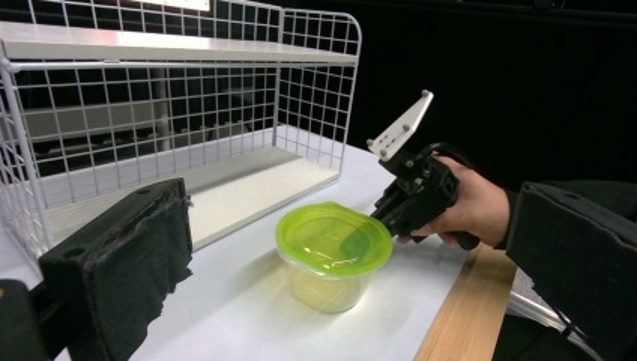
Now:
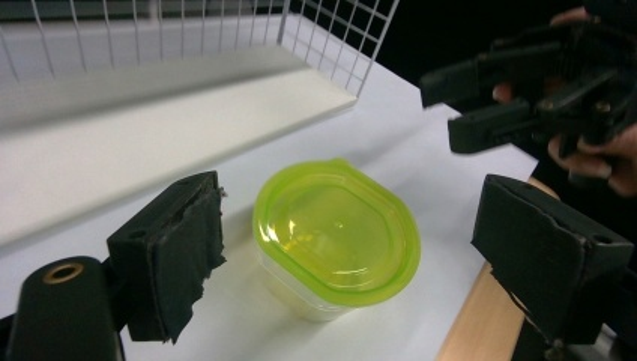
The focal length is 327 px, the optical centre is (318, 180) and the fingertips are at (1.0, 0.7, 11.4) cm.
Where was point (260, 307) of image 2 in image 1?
[290, 309]
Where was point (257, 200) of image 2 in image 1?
[275, 233]
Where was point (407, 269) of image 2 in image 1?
[385, 252]
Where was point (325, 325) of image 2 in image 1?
[341, 315]
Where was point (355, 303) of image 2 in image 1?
[354, 273]
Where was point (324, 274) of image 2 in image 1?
[328, 262]
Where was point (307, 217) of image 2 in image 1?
[312, 237]
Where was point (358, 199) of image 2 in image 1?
[346, 223]
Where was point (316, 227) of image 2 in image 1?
[320, 242]
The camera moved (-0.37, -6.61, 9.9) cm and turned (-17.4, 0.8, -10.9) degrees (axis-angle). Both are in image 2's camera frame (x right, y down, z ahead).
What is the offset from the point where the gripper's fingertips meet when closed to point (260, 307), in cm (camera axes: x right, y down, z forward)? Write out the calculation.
Match in image 1: (290, 309)
Lens distortion: small
With the camera's turn undone = (290, 309) rotated by (17.4, -0.8, 10.9) degrees = (274, 197)
Disparity in y = 197 - 307 = -110 px
Pixels from centre = 197 - 180 = 17 px
Depth = (focal length * move down - pixels from centre * move ahead) / disparity = (327 * (-6.61) - 17 * 9.9) / (-110) = (-2161.47 - 168.3) / (-110) = -2329.77 / (-110) = 21.2 cm
Right of the camera = (x - centre x) * depth / focal length = (260 - 318) * 21.2 / 327 = -3.8 cm
Down from the camera = (y - centre y) * depth / focal length = (307 - 180) * 21.2 / 327 = 8.2 cm
From the fingertips = (right, down, depth) - fingertips = (-3.8, 8.2, 21.2) - (1.0, 0.7, 11.4) = (-4.8, 7.5, 9.8) cm
Between the fingers? no
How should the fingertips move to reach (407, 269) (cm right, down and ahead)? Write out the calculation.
Match in image 1: (385, 252)
Lens distortion: small
With the camera's turn undone = (385, 252) rotated by (17.4, -0.8, 10.9) degrees = (374, 163)
Disparity in y = 163 - 269 = -106 px
Pixels from centre = 163 - 180 = -17 px
Depth = (focal length * move down - pixels from centre * move ahead) / disparity = (327 * (-6.61) - (-17) * 9.9) / (-106) = (-2161.47 - (-168.3)) / (-106) = -1993.17 / (-106) = 18.8 cm
Right of the camera = (x - centre x) * depth / focal length = (407 - 318) * 18.8 / 327 = 5.1 cm
Down from the camera = (y - centre y) * depth / focal length = (269 - 180) * 18.8 / 327 = 5.1 cm
From the fingertips = (right, down, depth) - fingertips = (5.1, 5.1, 18.8) - (1.0, 0.7, 11.4) = (4.1, 4.4, 7.4) cm
Between the fingers? no
